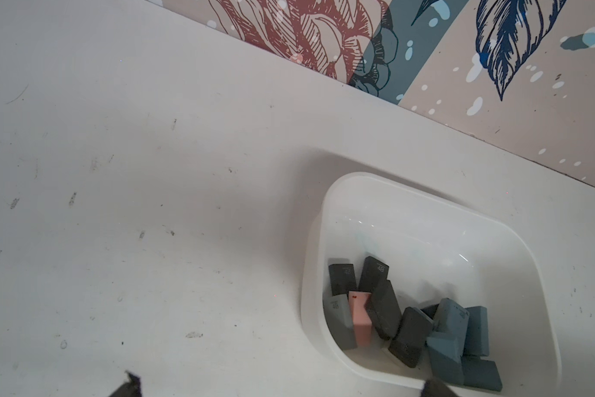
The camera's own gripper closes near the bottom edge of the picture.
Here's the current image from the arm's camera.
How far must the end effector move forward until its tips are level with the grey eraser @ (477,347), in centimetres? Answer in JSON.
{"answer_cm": 14.1}
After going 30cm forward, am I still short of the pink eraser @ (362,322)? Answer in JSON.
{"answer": false}
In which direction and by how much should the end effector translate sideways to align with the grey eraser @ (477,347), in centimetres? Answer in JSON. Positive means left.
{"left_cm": -19.4}
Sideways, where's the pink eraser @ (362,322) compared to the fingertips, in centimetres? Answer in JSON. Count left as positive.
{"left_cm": -7.7}
